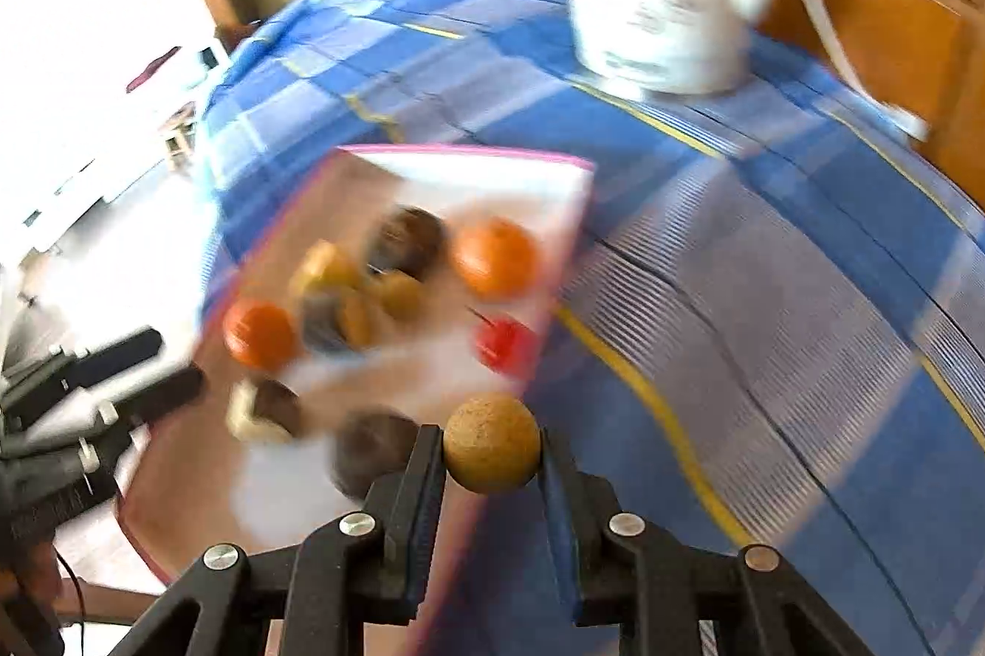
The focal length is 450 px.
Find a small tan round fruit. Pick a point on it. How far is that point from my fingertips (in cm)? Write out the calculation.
Where the fingertips would meet: at (494, 442), depth ≈ 12.9 cm
Small tan round fruit: at (489, 435), depth ≈ 10.8 cm
Ahead = object depth - fingertip depth = 10.8 - 12.9 = -2.1 cm
Right of the fingertips ≈ -0.1 cm
Down from the fingertips ≈ -0.8 cm
Total distance = √(ahead² + right² + down²) = √((-2.1)² + (-0.1)² + (-0.8)²) = 2.2 cm
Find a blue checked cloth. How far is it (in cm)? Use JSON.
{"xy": [801, 349], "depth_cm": 19.2}
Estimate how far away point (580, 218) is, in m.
0.26
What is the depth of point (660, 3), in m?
0.25
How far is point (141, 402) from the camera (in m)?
0.14
